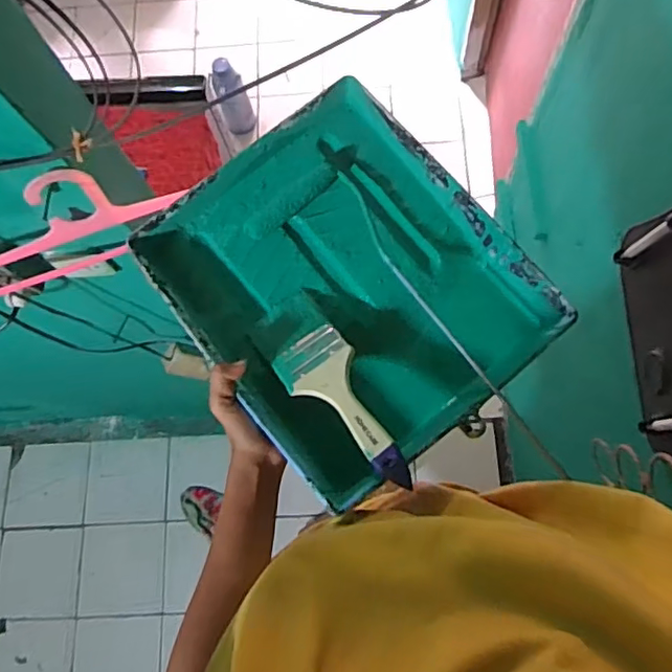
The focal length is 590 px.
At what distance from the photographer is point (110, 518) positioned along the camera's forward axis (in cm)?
226.9

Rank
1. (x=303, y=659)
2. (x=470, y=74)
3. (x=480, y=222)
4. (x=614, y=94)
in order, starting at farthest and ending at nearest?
(x=470, y=74)
(x=614, y=94)
(x=480, y=222)
(x=303, y=659)

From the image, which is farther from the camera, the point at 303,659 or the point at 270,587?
the point at 270,587

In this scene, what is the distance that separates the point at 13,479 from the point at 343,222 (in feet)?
7.487

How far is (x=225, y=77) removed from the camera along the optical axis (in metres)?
2.404

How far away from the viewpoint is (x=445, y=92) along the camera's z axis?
8.709 ft

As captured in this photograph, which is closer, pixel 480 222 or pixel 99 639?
pixel 480 222

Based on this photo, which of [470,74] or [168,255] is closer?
[168,255]

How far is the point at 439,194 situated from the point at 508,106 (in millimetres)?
1872

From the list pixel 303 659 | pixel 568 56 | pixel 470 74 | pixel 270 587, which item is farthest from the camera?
pixel 470 74

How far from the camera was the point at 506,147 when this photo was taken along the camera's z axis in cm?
233.3

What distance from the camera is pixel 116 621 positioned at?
2144 millimetres

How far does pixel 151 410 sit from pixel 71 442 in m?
0.335

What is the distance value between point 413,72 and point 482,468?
5.852 feet

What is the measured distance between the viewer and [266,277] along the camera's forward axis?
602mm

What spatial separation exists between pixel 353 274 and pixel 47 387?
2.129 m

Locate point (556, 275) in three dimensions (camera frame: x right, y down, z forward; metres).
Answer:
(0.562, -0.154, 1.503)

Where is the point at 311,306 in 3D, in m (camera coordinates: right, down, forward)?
(-0.024, -0.030, 0.590)

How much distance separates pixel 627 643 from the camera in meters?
0.258

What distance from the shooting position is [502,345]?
0.578 m

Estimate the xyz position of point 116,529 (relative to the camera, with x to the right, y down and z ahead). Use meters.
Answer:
(-0.818, 0.719, 2.253)

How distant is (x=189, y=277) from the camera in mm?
602
